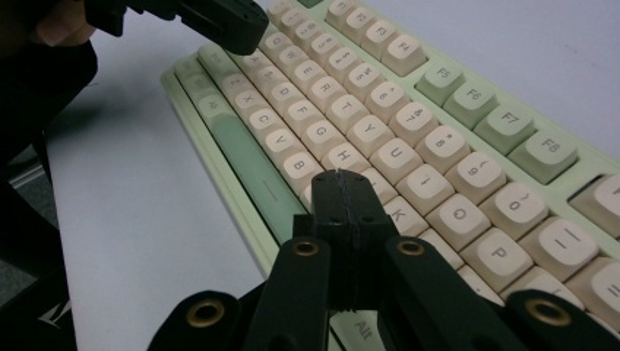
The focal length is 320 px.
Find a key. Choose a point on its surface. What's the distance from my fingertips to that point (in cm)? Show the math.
Where the fingertips would meet: pixel (334, 193), depth ~ 11.2 cm
Key: pixel (493, 255), depth ~ 11.5 cm
Ahead = object depth - fingertip depth = 11.5 - 11.2 = 0.3 cm
Right of the fingertips ~ 5.8 cm
Down from the fingertips ~ 2.3 cm
Straight-line distance = sqrt(ahead**2 + right**2 + down**2) = sqrt(0.3**2 + 5.8**2 + 2.3**2) = 6.2 cm
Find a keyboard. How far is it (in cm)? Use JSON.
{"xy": [347, 98], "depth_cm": 16.6}
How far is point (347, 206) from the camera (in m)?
0.083
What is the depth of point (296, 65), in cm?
19.0
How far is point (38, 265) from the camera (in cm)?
40.4
